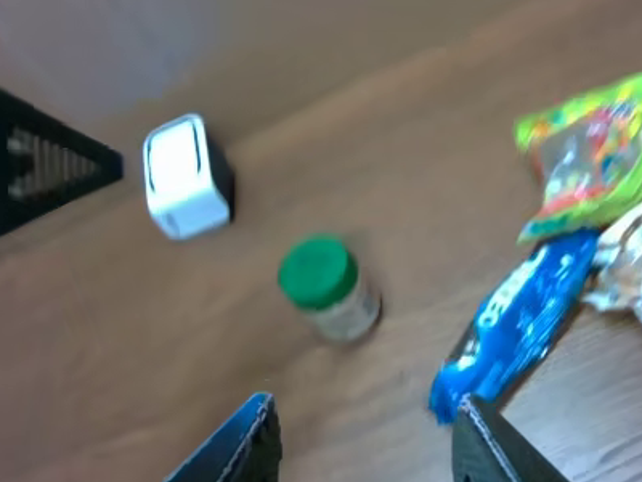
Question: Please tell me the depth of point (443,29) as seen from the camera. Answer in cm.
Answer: 68.2

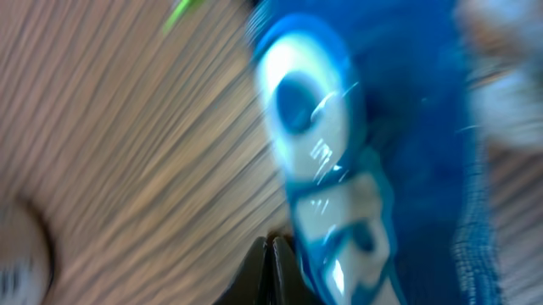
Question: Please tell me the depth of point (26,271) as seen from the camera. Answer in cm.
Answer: 12.7

